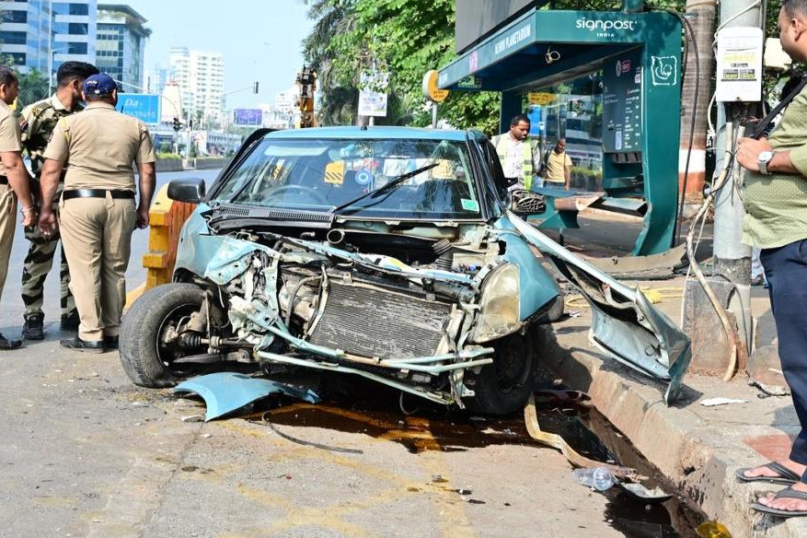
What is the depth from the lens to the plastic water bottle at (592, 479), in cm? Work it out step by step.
Edges: (577, 481), (617, 479)
Actual size across the line of sight ≈ 17.2 cm
Apparent size = √((617 - 577)² + (481 - 479)²) = 40 px
Focal length ≈ 1090 px
Depth = focal length × actual size / apparent size = 1090 × 17.2 / 40 = 468.7 cm
